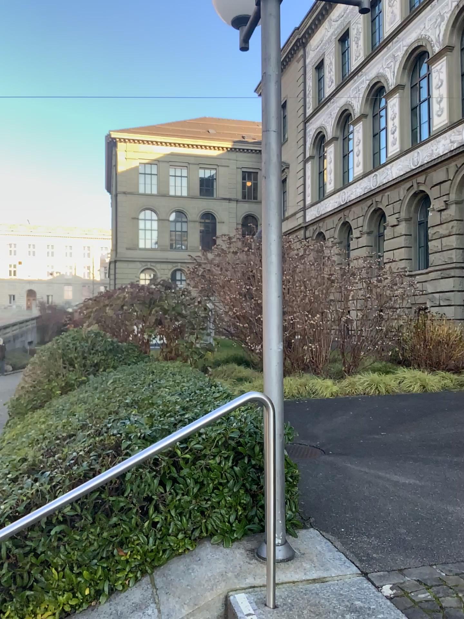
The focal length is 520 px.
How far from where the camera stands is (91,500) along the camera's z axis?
299cm

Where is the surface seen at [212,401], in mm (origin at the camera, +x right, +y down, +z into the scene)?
(-141, 756, 3973)

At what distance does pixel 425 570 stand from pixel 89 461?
2021 millimetres

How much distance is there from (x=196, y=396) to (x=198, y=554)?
1.31 m

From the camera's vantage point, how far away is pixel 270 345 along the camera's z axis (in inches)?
112

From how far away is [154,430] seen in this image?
3.56 meters

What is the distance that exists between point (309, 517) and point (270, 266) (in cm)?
174

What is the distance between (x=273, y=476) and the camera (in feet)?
7.84

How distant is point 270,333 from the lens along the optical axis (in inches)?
112

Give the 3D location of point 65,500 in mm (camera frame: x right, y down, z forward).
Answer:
(-732, 873, 2289)

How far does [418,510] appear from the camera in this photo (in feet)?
11.5

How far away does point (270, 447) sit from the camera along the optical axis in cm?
238

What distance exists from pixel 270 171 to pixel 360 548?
7.10 feet

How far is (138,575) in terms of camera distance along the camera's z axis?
9.69 feet

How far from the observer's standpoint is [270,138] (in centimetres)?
276

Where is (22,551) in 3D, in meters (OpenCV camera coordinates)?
(-1.18, 1.40, 2.93)

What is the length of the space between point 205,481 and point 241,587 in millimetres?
734
